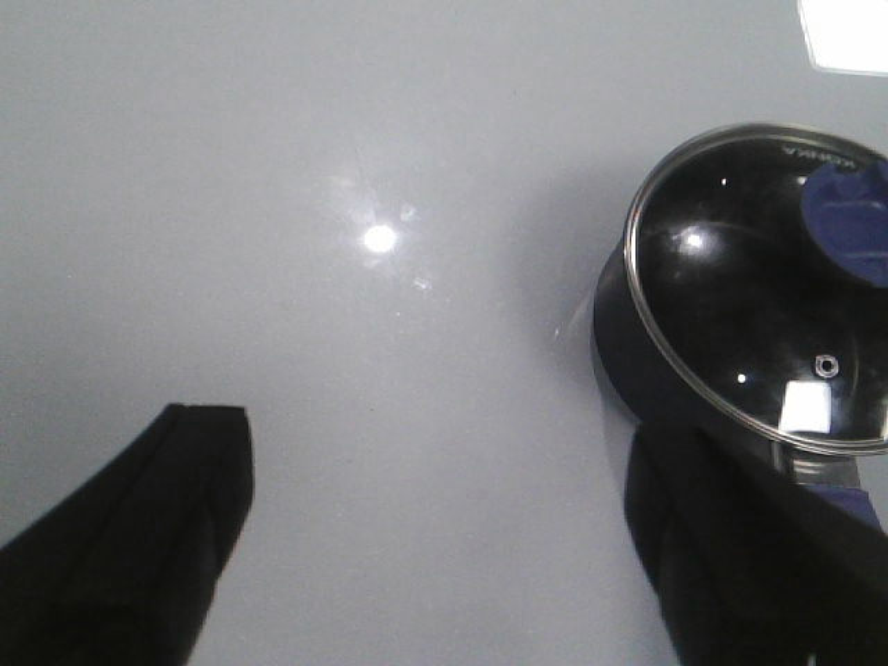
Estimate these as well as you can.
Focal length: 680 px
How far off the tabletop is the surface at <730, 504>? 28.1 cm.
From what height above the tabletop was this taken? 36.9 cm.
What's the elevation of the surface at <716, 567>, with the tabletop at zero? 28.6 cm.
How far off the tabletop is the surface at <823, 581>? 29.3 cm.
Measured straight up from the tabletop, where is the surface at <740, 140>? 8.8 cm.
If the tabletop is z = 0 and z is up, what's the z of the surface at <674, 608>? 27.2 cm.
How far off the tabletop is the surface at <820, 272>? 11.0 cm.
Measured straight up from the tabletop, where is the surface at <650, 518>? 26.9 cm.
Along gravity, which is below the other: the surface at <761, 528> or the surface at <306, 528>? The surface at <306, 528>.
